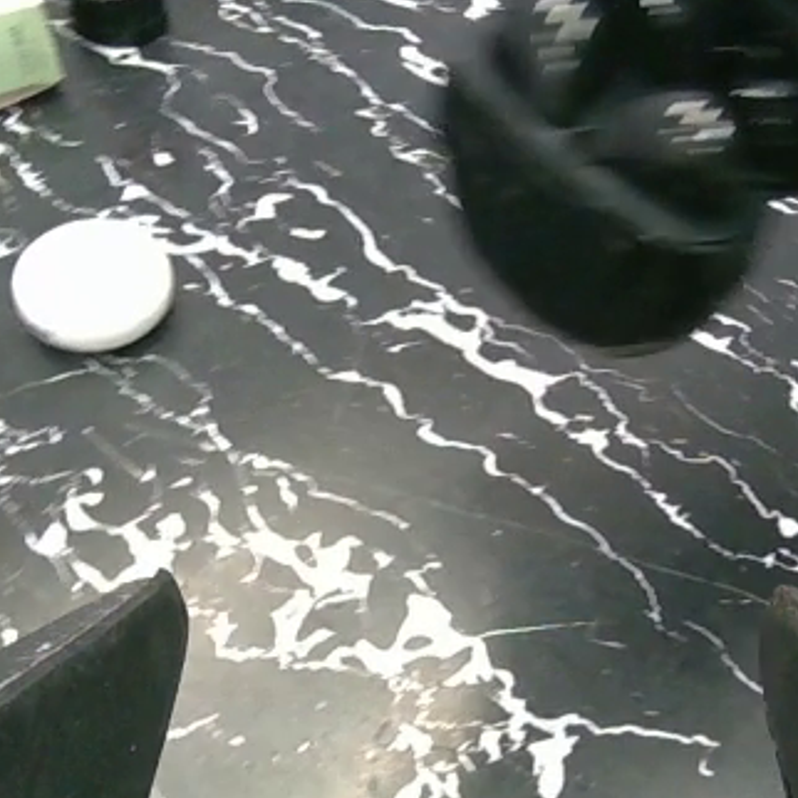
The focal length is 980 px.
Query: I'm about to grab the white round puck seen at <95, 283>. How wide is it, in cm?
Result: 5.1 cm
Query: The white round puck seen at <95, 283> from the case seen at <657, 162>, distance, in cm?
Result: roughly 25.5 cm
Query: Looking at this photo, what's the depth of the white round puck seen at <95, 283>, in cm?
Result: Estimated at 31.5 cm.
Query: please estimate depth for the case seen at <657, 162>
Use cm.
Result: 10.8 cm or so.
